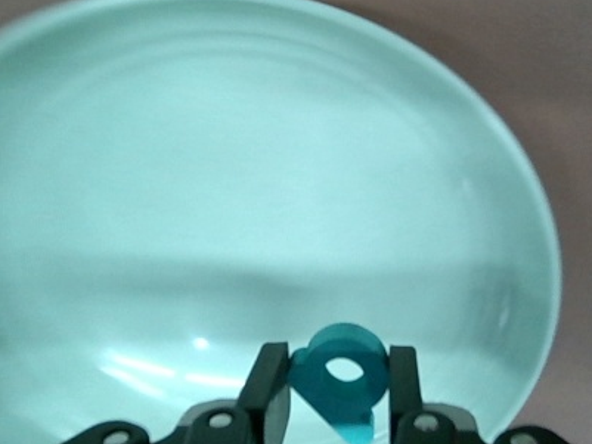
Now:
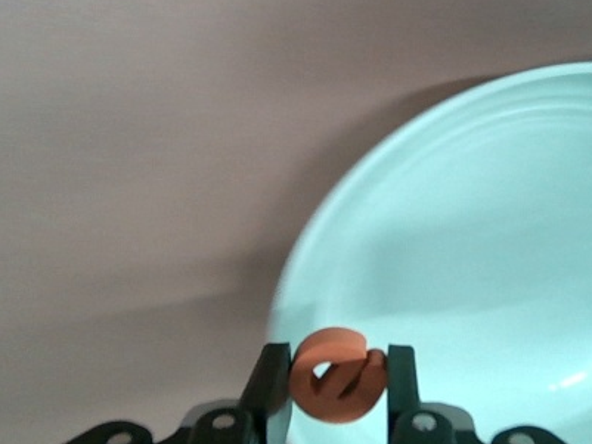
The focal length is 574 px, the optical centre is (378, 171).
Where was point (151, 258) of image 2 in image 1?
out of view
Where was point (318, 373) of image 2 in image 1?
moved
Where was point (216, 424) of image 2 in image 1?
on the gripper
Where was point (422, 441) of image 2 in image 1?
on the gripper
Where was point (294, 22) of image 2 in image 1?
out of view
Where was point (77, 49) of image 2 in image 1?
out of view
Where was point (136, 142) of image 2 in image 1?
out of view
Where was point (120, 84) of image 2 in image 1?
out of view
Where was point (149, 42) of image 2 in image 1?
out of view
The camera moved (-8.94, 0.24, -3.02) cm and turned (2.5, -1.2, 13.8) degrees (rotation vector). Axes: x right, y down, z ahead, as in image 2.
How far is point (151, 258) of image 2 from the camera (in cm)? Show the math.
Match in image 1: out of view, so can't triangulate
Depth ≈ 19.7 cm
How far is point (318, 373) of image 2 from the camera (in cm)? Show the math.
Match in image 1: it moved, so can't triangulate
Depth ≈ 15.6 cm
